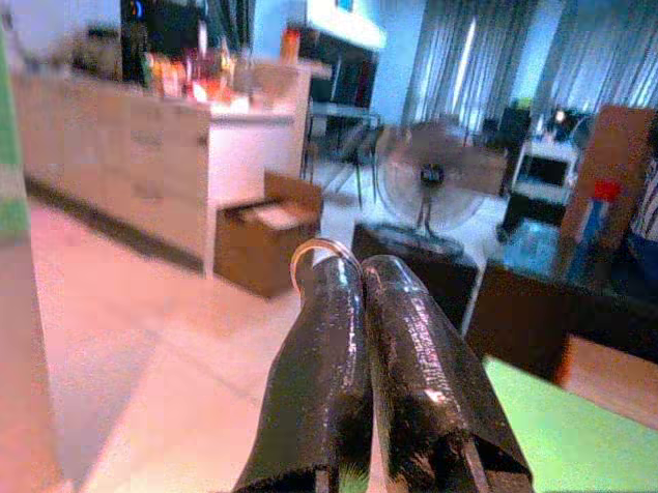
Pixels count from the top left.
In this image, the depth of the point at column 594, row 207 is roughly 101.5cm.
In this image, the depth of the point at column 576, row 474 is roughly 40.6cm.
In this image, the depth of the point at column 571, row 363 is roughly 77.1cm.
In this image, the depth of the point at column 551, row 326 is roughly 84.9cm.
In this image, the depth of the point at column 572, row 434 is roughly 45.5cm.
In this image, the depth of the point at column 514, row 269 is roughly 85.8cm.
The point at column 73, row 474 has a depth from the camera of 86.3cm.
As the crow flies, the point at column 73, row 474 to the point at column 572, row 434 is 92.5cm.
